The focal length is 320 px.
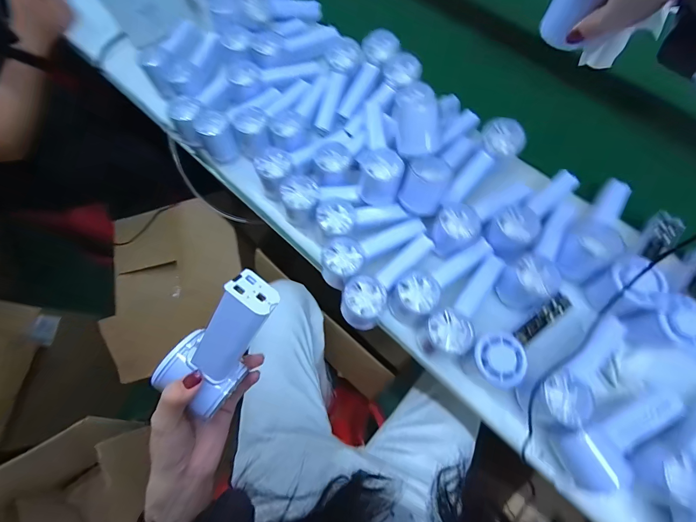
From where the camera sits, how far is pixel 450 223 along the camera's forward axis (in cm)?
41.9

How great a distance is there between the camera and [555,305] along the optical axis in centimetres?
39.5

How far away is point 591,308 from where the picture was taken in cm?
39.7

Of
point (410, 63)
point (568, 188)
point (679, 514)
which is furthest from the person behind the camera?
point (410, 63)

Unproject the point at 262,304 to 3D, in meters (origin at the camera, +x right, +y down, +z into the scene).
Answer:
(-0.056, 0.029, 0.211)

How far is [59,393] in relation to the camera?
88.1 cm

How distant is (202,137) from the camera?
0.497m

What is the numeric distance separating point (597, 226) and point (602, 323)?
0.398 feet

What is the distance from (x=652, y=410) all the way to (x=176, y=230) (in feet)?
3.595

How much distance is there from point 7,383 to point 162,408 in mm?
851

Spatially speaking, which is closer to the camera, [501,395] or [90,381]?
[501,395]

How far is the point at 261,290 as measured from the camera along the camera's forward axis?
218 millimetres

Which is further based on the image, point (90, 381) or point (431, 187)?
point (90, 381)

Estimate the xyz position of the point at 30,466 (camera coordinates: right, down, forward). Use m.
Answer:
(-0.595, 0.386, 0.598)

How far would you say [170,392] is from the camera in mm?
243

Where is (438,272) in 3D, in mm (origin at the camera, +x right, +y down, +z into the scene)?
(118, 15, 416)

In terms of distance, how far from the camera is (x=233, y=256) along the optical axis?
102.3cm

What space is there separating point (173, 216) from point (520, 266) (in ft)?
3.131

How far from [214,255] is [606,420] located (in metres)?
0.990

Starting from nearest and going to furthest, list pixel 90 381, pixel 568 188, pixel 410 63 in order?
pixel 568 188, pixel 410 63, pixel 90 381

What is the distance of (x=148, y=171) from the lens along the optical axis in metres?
1.620

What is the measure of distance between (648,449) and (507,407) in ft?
0.467

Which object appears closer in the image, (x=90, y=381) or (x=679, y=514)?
(x=679, y=514)
